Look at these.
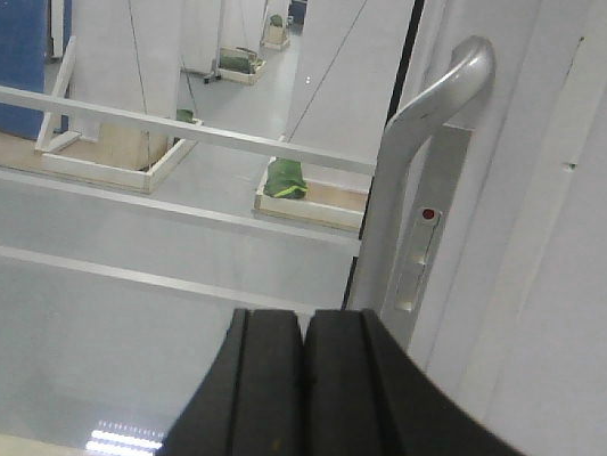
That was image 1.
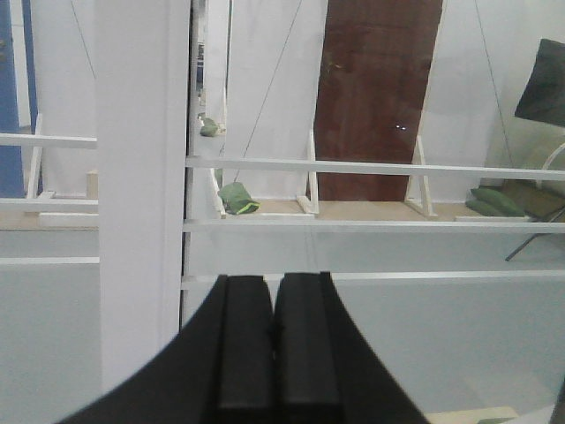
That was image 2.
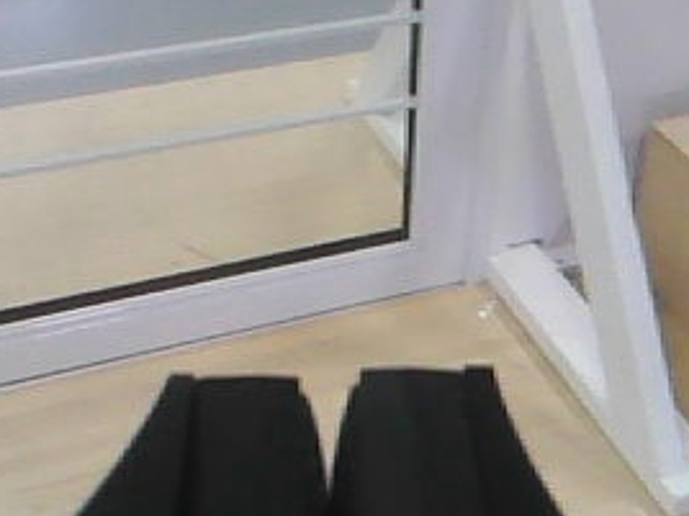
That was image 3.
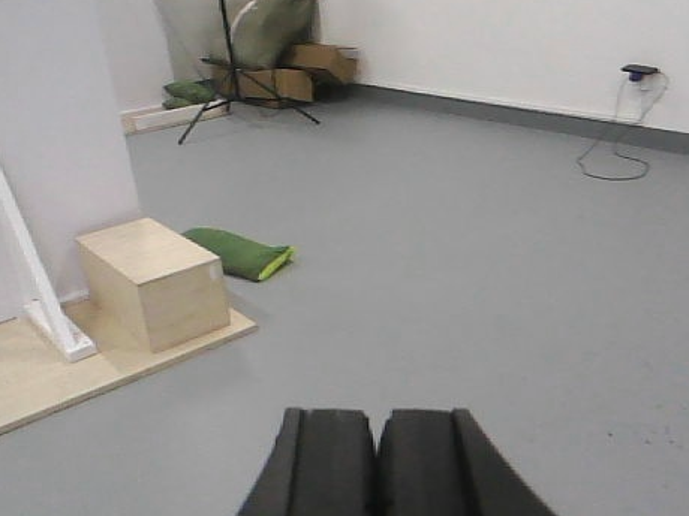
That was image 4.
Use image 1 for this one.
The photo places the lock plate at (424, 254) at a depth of 42.8 cm.
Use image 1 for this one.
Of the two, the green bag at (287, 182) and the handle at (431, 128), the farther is the green bag.
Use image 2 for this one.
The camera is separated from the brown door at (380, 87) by 47.4 cm.
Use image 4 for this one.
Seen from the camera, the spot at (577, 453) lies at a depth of 150.0 cm.
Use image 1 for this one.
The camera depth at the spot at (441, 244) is 42.6 cm.
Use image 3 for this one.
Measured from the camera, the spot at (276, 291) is 146.7 cm away.
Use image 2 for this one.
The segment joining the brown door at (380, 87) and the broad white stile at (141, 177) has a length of 26.7 cm.
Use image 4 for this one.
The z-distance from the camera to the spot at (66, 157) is 225.0 cm.
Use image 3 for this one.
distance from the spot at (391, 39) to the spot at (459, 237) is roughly 28.2 cm
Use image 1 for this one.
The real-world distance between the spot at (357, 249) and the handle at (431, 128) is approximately 13.1 cm.
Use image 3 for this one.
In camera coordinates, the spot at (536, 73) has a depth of 143.0 cm.
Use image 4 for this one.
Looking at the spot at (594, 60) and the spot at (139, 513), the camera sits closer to the spot at (139, 513).
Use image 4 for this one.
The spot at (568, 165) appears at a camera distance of 329.7 cm.
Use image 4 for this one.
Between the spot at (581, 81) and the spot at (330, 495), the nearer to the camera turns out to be the spot at (330, 495).
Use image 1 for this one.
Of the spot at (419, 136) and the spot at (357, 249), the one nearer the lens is the spot at (419, 136).
